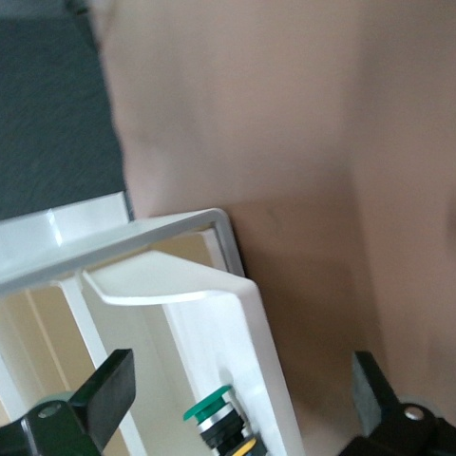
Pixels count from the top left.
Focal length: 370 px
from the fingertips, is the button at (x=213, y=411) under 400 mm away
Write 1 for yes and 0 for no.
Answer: 1
